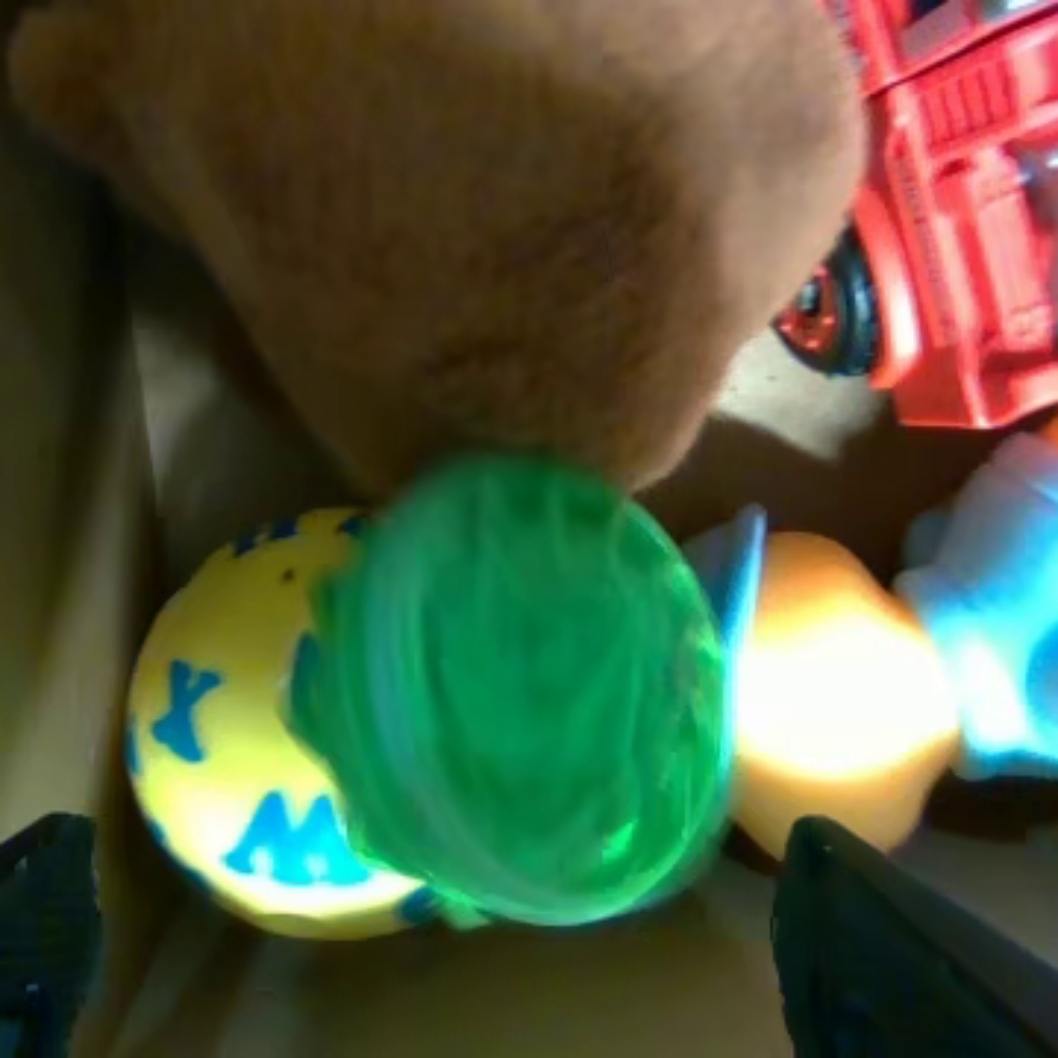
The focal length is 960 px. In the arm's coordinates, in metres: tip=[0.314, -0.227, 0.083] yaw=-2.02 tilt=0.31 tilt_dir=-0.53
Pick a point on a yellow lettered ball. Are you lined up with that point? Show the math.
Yellow lettered ball: at (221, 827)
Spot straight below the gripper: (406, 641)
Offset right in the picture ≈ -0.025 m
Offset up in the picture ≈ -0.010 m
Picture right, in the arm's axes = (cos(yaw), sin(yaw)) = (cos(-2.02), sin(-2.02)) = (-0.434, -0.901)
Picture up, in the arm's axes = (-sin(yaw), cos(yaw)) = (0.901, -0.434)
Move = offset right × picture right + offset up × picture up = -0.025 × (-0.434, -0.901) + (-0.010) × (0.901, -0.434) = (0.002, 0.027) m
New position = tip + move = (0.314, -0.227) + (0.002, 0.027) = (0.316, -0.200) m
Distance to move = √(0.002² + 0.027²) = 0.027 m
Lined up (within 0.02 m)? 0.027 ≥ 0.02, so no
